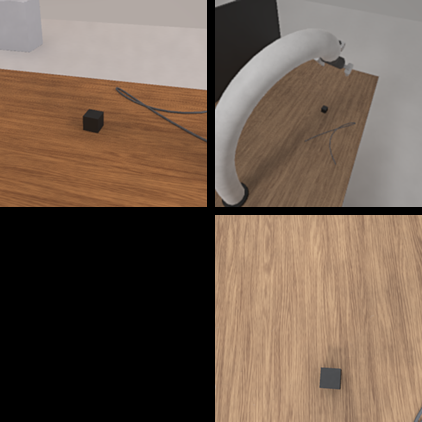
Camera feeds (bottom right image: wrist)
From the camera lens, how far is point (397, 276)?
1.381 feet

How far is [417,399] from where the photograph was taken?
364mm

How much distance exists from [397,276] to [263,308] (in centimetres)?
24.1

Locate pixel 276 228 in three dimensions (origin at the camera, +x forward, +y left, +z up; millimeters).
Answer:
(483, 82, 177)

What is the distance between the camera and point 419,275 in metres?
0.416

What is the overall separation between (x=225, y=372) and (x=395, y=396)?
0.915 ft

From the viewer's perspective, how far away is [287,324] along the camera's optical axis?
0.426 meters

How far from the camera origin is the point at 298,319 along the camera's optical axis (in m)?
0.426

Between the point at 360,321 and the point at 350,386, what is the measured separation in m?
0.106

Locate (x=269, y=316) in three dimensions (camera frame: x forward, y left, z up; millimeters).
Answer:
(435, 86, 4)

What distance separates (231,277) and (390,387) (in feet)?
1.121

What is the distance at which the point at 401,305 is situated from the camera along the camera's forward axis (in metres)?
0.406

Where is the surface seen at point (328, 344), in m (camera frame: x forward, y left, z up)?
(0.406, -0.017, -0.043)

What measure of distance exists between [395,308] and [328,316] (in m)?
0.112

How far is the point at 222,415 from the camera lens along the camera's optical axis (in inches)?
15.73

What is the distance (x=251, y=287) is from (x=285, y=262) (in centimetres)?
7.7

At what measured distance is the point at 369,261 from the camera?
43.6cm

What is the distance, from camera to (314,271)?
17.57 inches
